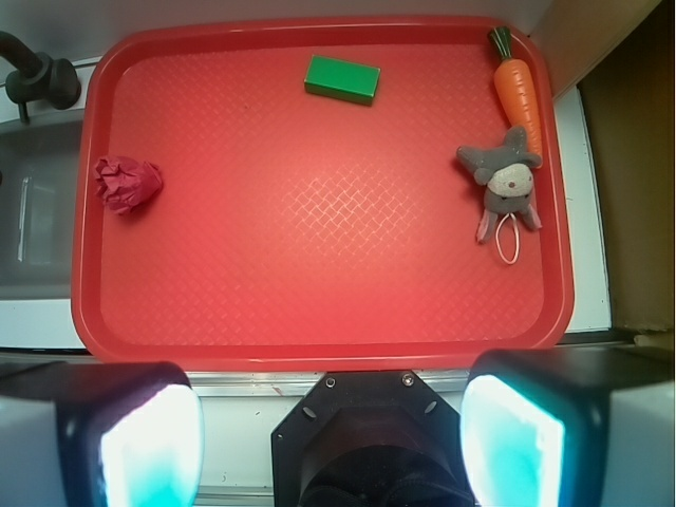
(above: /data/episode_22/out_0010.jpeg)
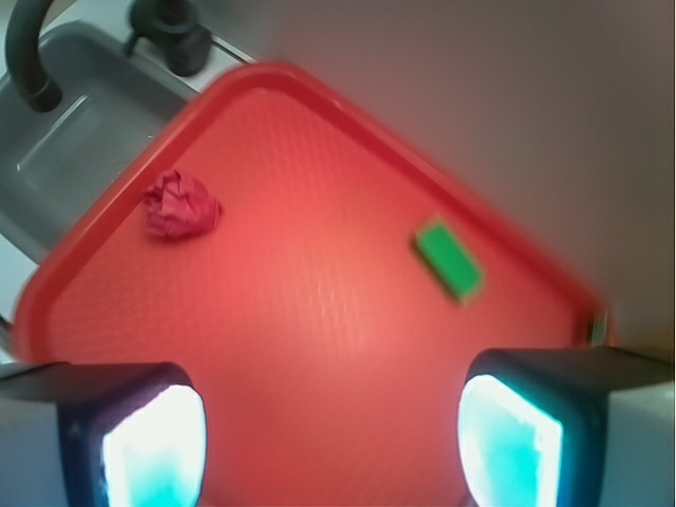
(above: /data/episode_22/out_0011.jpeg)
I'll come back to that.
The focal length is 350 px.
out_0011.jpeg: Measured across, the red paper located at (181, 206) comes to 2 inches.
